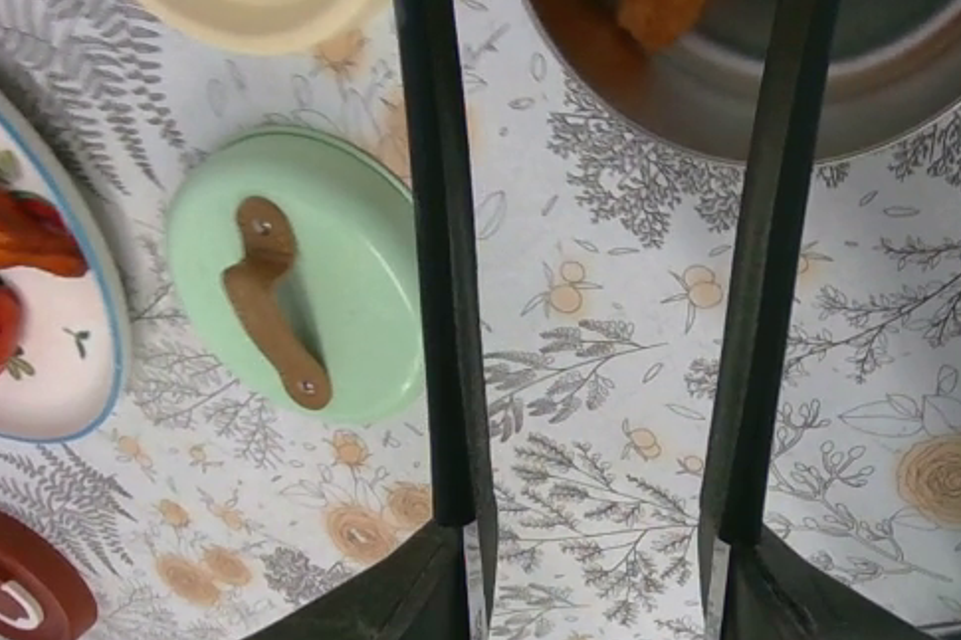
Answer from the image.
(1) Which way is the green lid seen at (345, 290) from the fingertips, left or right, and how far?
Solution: Left: 8.4 cm
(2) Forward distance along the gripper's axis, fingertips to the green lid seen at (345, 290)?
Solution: Approximately 12.7 cm
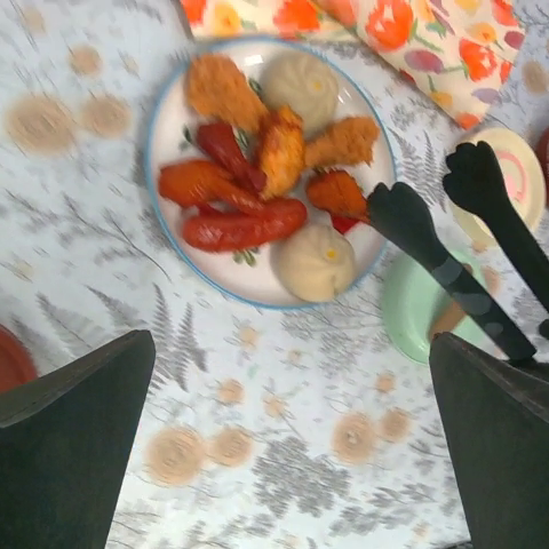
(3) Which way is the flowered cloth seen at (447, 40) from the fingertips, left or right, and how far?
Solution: Right: 13.0 cm
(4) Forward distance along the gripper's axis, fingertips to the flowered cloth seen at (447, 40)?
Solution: Approximately 34.9 cm
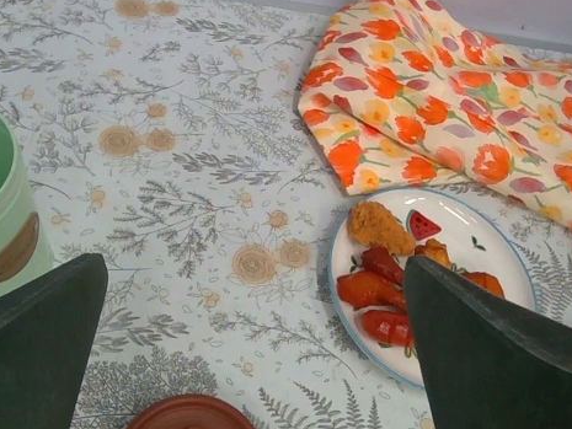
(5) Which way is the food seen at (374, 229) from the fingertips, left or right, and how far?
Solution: Right: 10.4 cm
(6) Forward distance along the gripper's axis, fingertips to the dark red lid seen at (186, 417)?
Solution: Approximately 4.4 cm
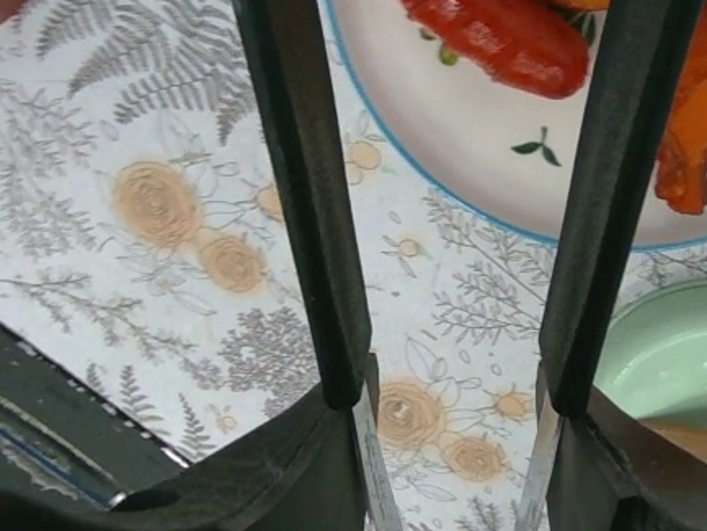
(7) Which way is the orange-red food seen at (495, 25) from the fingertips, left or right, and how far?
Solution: Right: 1.2 cm
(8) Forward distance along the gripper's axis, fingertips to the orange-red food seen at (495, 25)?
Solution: Approximately 12.3 cm
